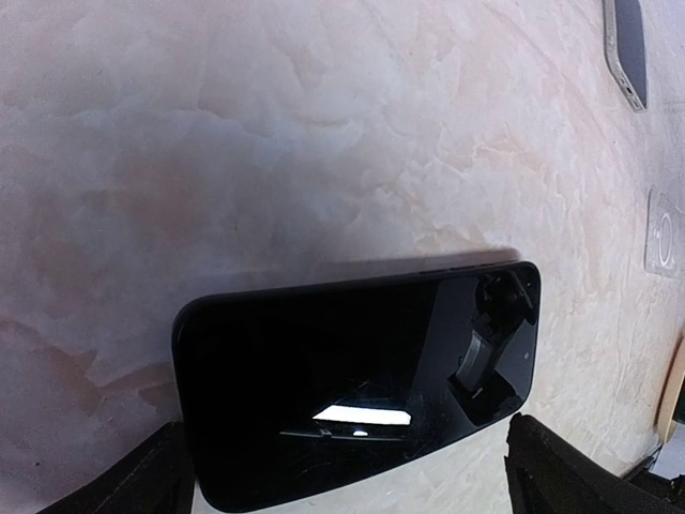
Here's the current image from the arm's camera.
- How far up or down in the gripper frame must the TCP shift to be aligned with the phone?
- up: 4 mm
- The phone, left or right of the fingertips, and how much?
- right: 4 mm
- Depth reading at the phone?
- around 112 mm
